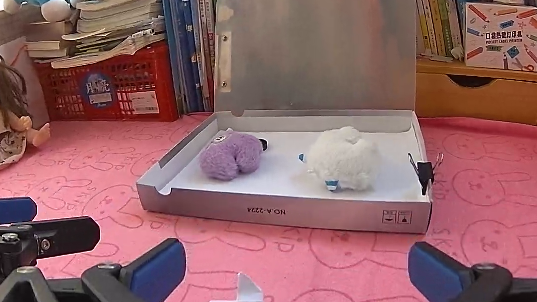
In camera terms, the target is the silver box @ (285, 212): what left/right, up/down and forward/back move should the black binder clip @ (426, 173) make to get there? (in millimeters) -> 138 left, 35 down, 9 back
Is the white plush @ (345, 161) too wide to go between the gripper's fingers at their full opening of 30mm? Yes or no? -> Yes
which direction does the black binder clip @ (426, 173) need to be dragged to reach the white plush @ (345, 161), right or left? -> left
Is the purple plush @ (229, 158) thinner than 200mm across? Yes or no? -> Yes
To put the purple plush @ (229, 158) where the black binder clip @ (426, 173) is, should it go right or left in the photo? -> right
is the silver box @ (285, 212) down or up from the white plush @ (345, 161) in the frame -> down
